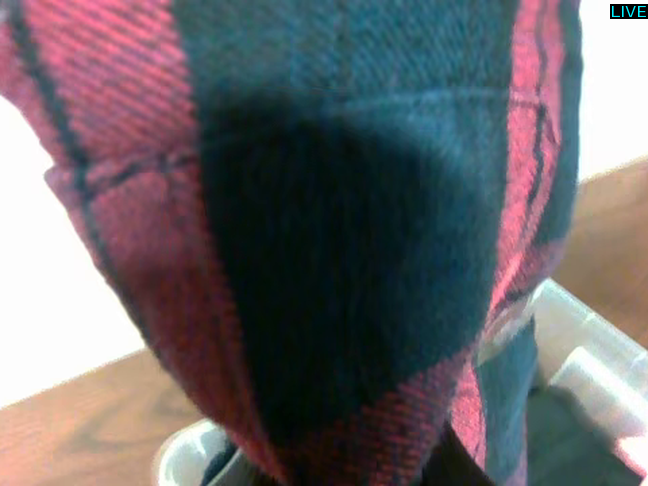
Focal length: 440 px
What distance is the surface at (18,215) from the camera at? 16.0 inches
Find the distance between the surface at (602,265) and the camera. 24.5 inches
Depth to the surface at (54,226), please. 16.8 inches
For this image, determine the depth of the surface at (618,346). 14.5 inches
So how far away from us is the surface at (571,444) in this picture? 13.8 inches
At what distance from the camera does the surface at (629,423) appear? 14.5 inches
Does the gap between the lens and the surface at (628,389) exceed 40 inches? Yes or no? no
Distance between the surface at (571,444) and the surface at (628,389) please 2.9 inches
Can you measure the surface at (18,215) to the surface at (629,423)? 22.7 inches
